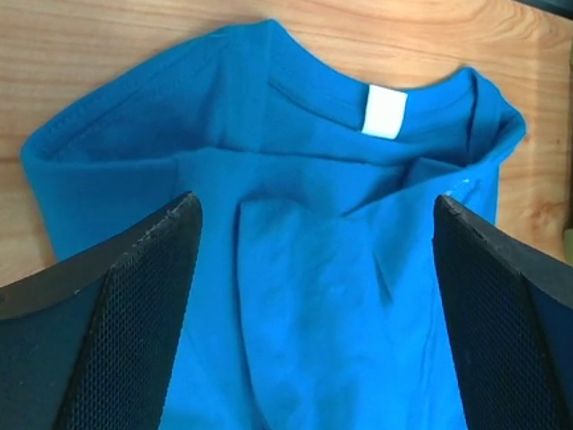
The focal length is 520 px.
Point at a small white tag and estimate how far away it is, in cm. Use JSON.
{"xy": [387, 103], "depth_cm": 24.7}
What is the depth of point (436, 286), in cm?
27.3
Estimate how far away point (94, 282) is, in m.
0.085
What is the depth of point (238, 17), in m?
0.197
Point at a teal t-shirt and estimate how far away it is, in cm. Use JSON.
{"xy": [314, 349], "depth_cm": 20.8}
